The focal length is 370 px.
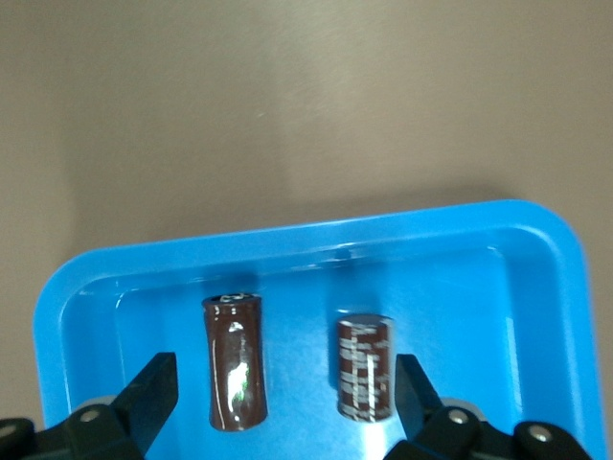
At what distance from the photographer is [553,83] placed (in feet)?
0.683

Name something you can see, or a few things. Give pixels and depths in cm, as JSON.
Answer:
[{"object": "tray floor", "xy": [288, 278], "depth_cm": 20.2}]

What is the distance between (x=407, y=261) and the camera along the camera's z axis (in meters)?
0.204

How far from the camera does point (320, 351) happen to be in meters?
0.203

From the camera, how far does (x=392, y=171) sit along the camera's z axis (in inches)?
8.07

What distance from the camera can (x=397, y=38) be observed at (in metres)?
0.205

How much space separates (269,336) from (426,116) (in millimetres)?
149

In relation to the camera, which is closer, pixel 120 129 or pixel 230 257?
pixel 230 257

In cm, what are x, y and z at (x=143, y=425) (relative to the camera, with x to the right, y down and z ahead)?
(-5.5, 6.3, 12.2)

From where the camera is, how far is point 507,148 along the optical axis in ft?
0.681

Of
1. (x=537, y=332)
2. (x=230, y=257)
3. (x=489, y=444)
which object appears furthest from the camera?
(x=537, y=332)

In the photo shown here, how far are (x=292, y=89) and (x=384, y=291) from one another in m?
0.122

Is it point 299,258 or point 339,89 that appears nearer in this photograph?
point 299,258

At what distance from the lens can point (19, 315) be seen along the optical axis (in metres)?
0.198

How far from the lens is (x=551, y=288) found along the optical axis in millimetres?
183

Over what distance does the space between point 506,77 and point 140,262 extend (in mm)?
216

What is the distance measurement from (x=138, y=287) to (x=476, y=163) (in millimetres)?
195

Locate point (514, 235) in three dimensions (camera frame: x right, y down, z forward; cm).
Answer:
(10.2, 0.1, 18.3)
